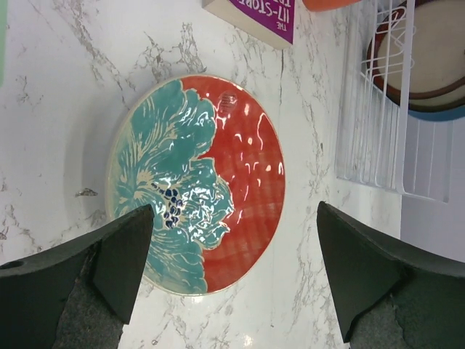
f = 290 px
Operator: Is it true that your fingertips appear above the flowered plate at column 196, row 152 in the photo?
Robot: no
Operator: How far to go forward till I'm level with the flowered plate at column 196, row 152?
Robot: 0.120m
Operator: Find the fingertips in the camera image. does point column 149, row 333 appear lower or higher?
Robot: lower
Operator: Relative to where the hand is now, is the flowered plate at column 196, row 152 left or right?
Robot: left
